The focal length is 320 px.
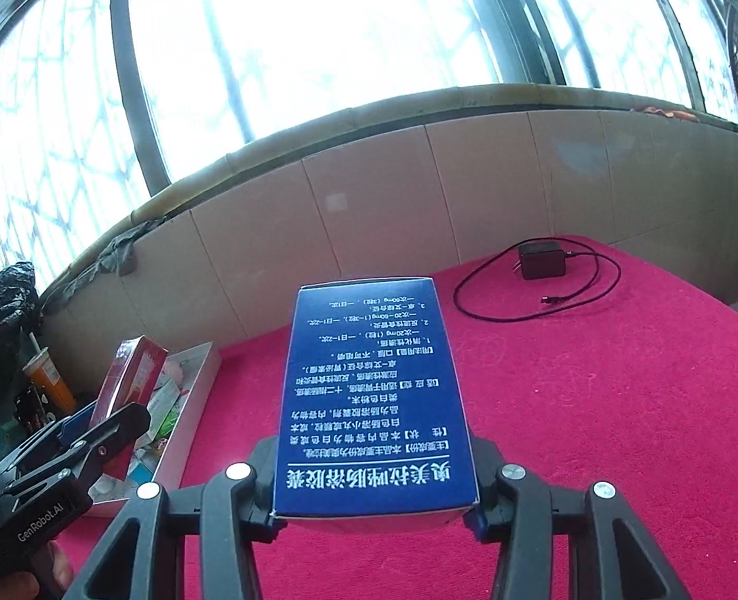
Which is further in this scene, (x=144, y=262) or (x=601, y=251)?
(x=144, y=262)

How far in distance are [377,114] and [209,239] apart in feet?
1.13

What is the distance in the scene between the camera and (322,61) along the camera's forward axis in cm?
57.7

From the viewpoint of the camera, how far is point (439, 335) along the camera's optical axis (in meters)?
0.09

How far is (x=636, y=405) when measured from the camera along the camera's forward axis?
18.8 centimetres

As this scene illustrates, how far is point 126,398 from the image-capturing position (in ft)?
0.45

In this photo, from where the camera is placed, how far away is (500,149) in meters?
0.48

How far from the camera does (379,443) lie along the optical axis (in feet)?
0.24

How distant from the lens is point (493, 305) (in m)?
0.40

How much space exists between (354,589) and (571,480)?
0.549ft

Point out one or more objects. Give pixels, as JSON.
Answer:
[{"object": "coiled cable", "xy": [580, 300]}]

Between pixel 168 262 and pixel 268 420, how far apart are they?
34.4cm

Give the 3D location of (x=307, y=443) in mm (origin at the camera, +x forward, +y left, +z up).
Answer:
(74, 16, -36)

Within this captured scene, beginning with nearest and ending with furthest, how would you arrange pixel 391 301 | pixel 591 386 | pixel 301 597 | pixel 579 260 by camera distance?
pixel 391 301 < pixel 301 597 < pixel 591 386 < pixel 579 260

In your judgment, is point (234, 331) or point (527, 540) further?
point (234, 331)

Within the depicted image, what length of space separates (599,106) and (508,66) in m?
0.25

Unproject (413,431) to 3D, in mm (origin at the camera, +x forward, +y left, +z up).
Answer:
(73, -11, -32)

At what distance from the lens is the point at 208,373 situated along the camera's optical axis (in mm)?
426
